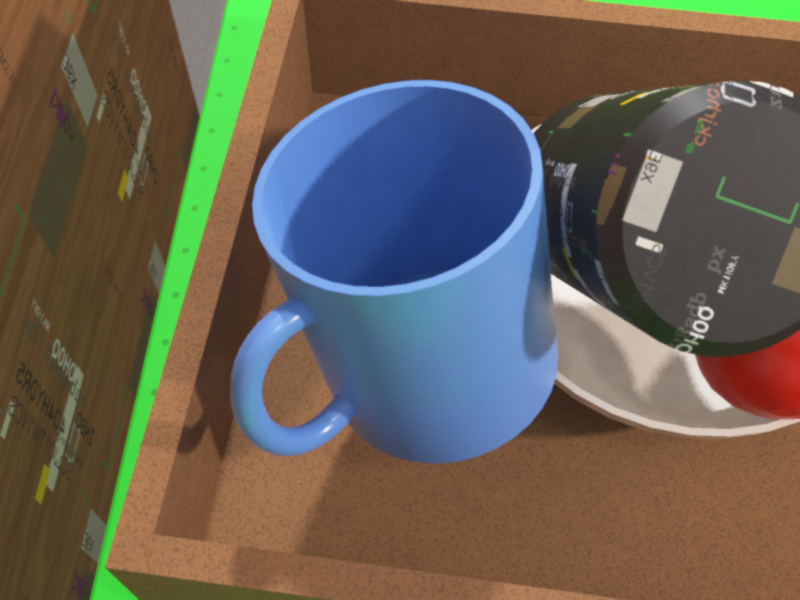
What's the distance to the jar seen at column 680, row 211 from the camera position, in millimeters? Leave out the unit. 269
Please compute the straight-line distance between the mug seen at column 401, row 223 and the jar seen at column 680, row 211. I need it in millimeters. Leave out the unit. 128
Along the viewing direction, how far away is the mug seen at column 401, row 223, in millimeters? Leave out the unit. 368
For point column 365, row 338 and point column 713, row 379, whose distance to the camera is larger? point column 713, row 379
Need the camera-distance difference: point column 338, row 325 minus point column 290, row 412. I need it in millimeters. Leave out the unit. -139
